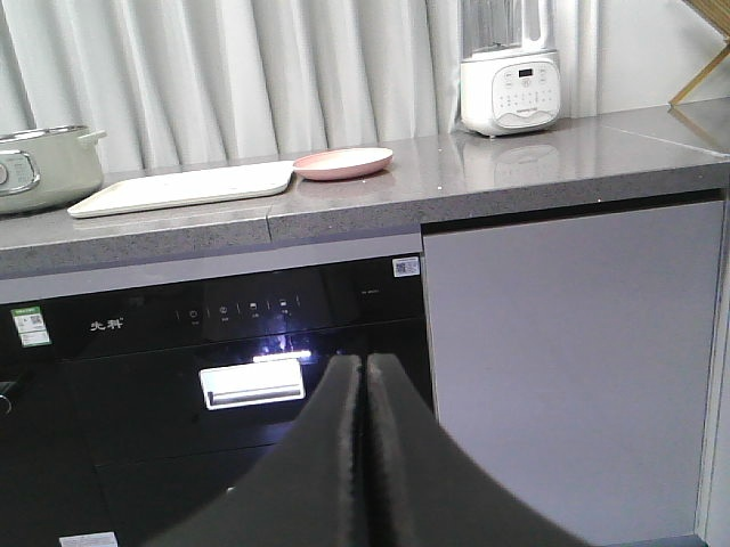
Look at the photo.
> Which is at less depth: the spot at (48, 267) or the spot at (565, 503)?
Looks like the spot at (48, 267).
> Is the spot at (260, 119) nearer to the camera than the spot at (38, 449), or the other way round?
It's the spot at (38, 449).
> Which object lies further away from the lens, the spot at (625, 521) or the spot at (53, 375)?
The spot at (625, 521) is deeper.
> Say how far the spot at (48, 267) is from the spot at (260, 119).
70.1 cm
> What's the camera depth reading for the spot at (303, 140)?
Its depth is about 145.3 cm.
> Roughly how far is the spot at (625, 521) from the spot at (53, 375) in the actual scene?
Estimated: 105.4 cm.
